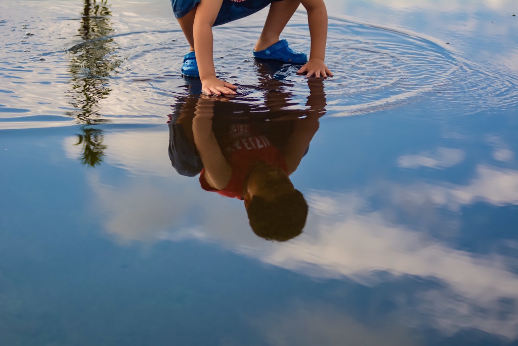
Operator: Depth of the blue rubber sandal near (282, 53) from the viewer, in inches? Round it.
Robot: 94 in from the camera.
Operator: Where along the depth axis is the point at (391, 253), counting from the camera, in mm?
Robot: I'd estimate 1417 mm.
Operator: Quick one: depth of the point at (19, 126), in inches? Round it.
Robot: I'd say 71 in.
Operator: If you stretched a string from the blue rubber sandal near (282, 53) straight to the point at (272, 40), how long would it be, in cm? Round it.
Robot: Best guess: 5 cm.
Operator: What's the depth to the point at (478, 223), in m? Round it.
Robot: Maybe 1.49 m.
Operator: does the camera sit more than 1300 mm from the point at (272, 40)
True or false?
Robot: true
